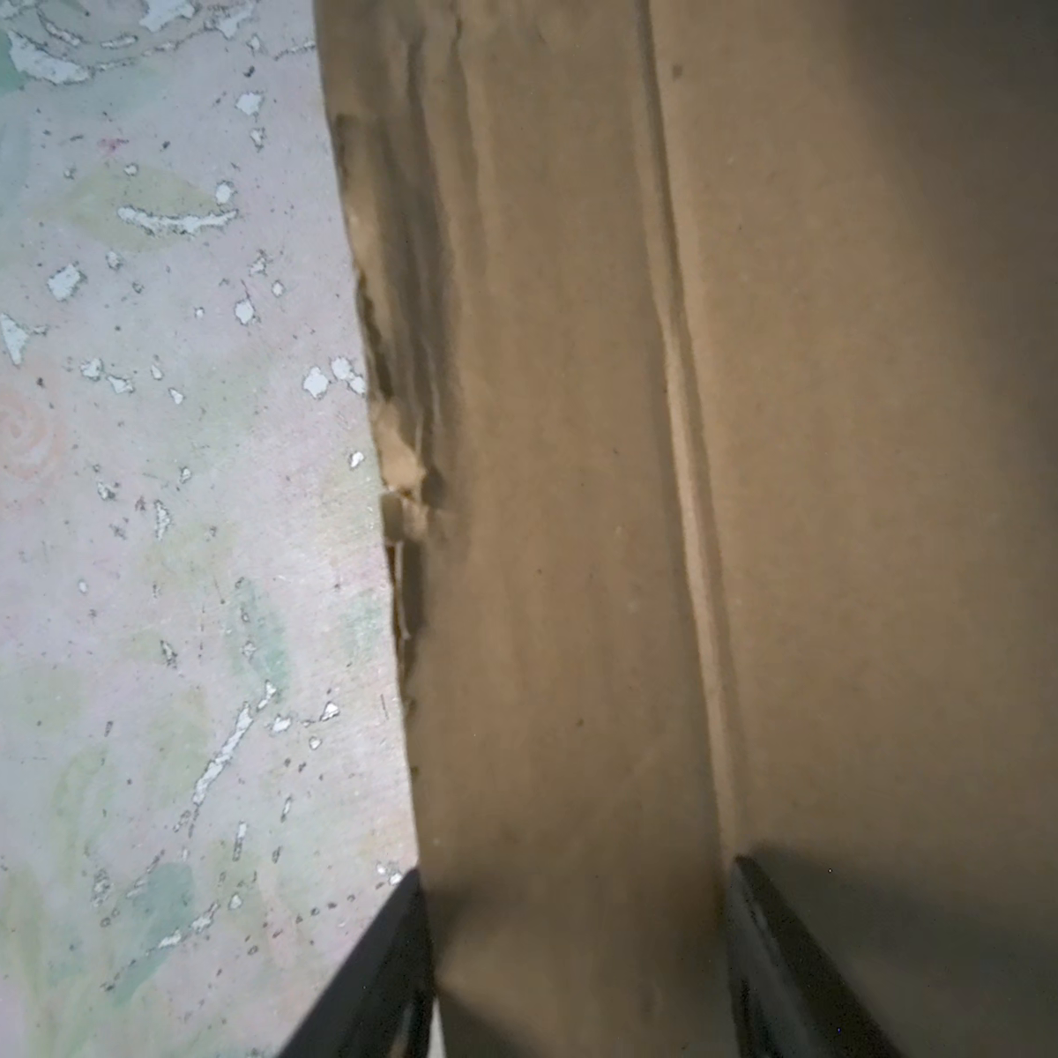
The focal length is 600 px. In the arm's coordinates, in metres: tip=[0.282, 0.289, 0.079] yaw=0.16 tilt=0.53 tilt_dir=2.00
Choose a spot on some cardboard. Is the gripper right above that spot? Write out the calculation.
Cardboard: pixel (882, 328)
Where the gripper would land: (602, 766)
Offset right in the image ≈ 0.052 m
Offset up in the image ≈ 0.086 m
Image right, in the arm's axes = (cos(yaw), sin(yaw)) = (cos(0.16), sin(0.16)) = (0.987, 0.159)
Image up, in the arm's axes = (-sin(yaw), cos(yaw)) = (-0.159, 0.987)
Move = offset right × image right + offset up × image up = 0.052 × (0.987, 0.159) + 0.086 × (-0.159, 0.987) = (0.038, 0.093) m
Target = tip + move = (0.282, 0.289) + (0.038, 0.093) = (0.320, 0.382) m
Length of the move = √(0.038² + 0.093²) = 0.100 m
Lined up (within 0.02 m)? 0.100 ≥ 0.02, so no
